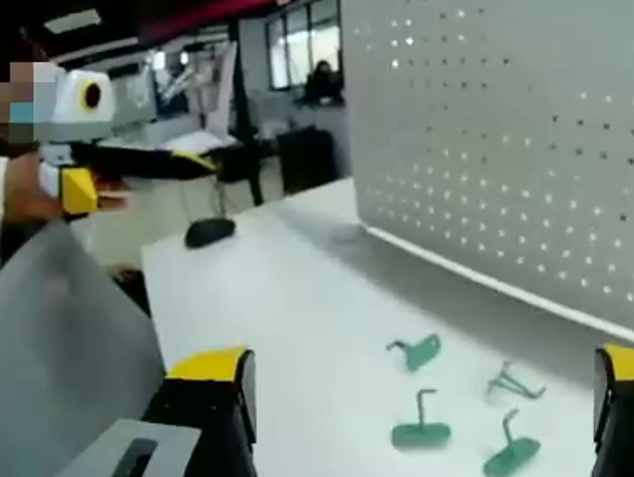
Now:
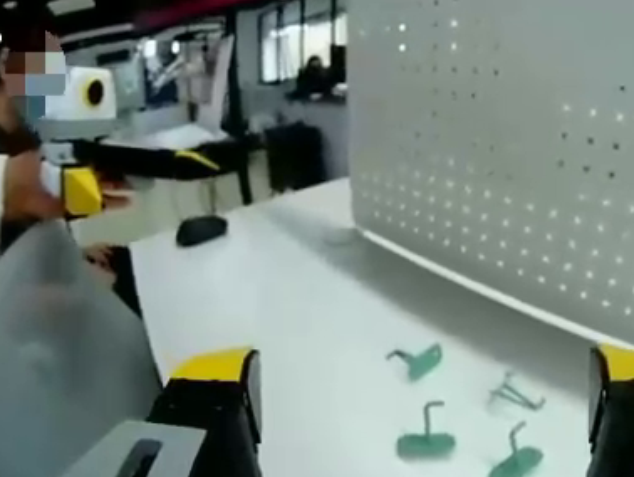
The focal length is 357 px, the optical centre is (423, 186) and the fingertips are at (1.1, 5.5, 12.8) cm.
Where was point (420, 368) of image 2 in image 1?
[418, 358]
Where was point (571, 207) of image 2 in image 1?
[570, 192]
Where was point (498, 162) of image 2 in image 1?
[495, 150]
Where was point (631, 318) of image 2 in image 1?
out of view
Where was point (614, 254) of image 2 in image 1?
[613, 238]
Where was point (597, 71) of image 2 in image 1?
[594, 54]
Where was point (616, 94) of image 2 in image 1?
[614, 77]
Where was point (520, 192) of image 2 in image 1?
[518, 179]
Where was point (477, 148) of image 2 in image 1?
[474, 138]
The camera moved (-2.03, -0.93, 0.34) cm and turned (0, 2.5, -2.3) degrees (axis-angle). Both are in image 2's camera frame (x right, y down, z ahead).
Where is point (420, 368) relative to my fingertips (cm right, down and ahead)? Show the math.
Same point in image 1: (418, 358)
Lens distortion: large, but it mostly cancels out here
With the camera's turn undone = (418, 358) rotated by (0, -2.5, 2.3) degrees = (395, 358)
Shift in x = 395 - 420 = -25 px
Pixels from centre = 395 - 423 = -28 px
Depth = (focal length * move right - pixels from centre * move ahead) / shift = (357 * (-2.03) - (-28) * 0.34) / (-25) = (-724.71 - (-9.52)) / (-25) = -715.19 / (-25) = 28.6 cm
Right of the camera ~ -0.3 cm
Down from the camera ~ 16.0 cm
From the fingertips = (right, down, depth) - fingertips = (-0.3, 16.0, 28.6) - (1.1, 5.5, 12.8) = (-1.4, 10.5, 15.8) cm
Between the fingers? no
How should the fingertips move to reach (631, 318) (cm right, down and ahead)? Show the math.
Same point in image 1: out of view, so can't triangulate
Depth ~ 29.3 cm
Right of the camera ~ 20.7 cm
Down from the camera ~ 13.1 cm
From the fingertips = (right, down, depth) - fingertips = (20.7, 13.1, 29.3) - (1.1, 5.5, 12.8) = (19.6, 7.6, 16.5) cm
Between the fingers? no
